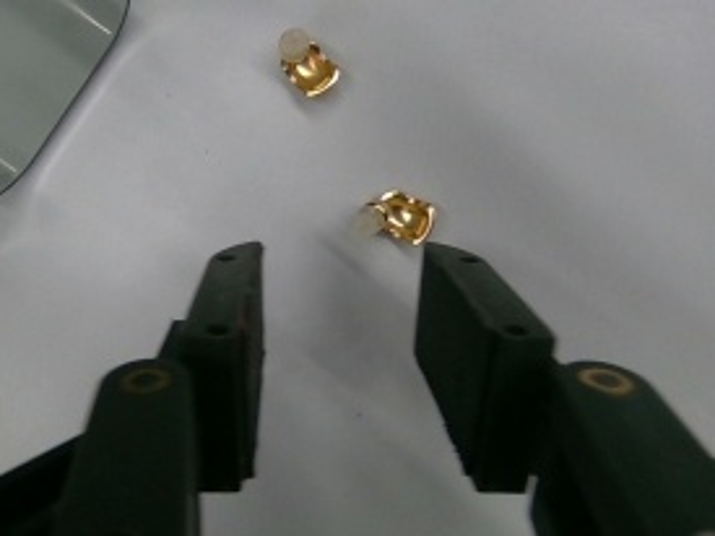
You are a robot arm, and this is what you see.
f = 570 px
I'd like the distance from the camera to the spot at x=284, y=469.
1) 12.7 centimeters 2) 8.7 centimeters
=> 1)
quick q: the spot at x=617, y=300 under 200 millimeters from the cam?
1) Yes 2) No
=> 1)
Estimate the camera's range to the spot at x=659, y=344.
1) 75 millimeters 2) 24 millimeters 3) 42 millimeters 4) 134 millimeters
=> 4)
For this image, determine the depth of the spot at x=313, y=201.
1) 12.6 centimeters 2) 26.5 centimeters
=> 1)
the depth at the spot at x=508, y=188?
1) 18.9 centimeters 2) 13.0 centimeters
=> 2)
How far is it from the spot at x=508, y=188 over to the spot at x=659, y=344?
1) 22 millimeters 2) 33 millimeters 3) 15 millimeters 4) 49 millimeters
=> 4)
